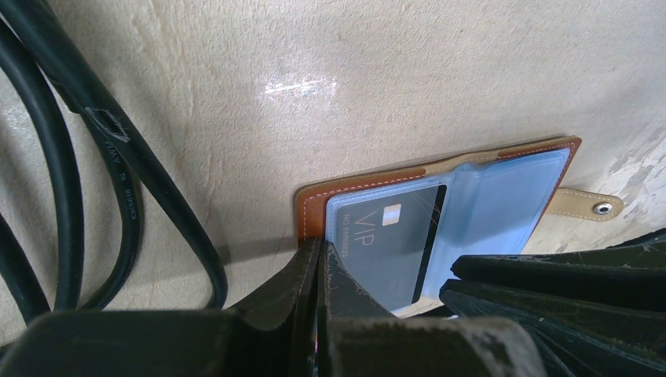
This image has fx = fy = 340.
How much farther from the viewer is the spot at (x=566, y=57) than the spot at (x=123, y=126) in cm? Don't use digits.
seven centimetres
Give the range difference of the spot at (x=638, y=70) relative to the spot at (x=377, y=26). Answer in cm. Don't use digits.
seven centimetres
Which is closer to the camera if you compare the spot at (x=173, y=126) and the spot at (x=445, y=84)?
the spot at (x=173, y=126)
Camera-to-spot at (x=543, y=64) range in cm? Don't use digits.
fifteen centimetres
How far from the spot at (x=566, y=57) is the spot at (x=123, y=126) in cm? Don't use digits.
seventeen centimetres
Give the 3D distance separating the spot at (x=173, y=126) and the spot at (x=445, y=84). Answer in cm. Don't use digits.
ten centimetres
